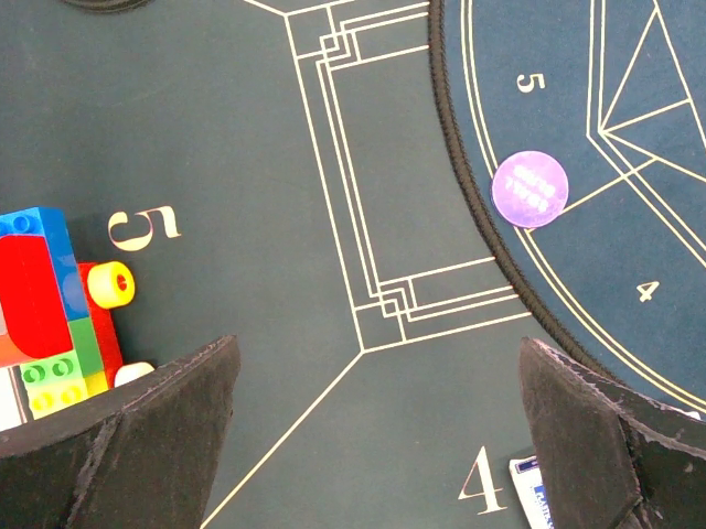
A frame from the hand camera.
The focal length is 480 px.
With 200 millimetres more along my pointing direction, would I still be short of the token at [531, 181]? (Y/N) N
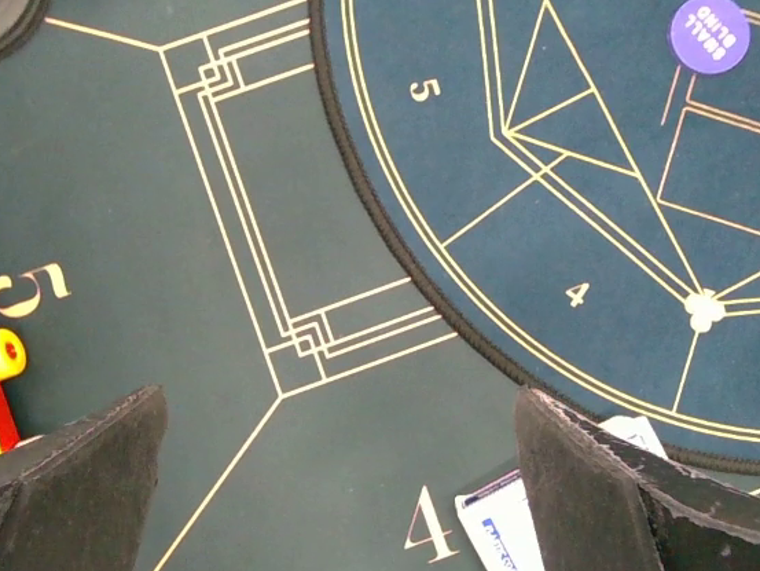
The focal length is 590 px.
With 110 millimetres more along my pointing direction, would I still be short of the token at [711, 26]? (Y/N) Y
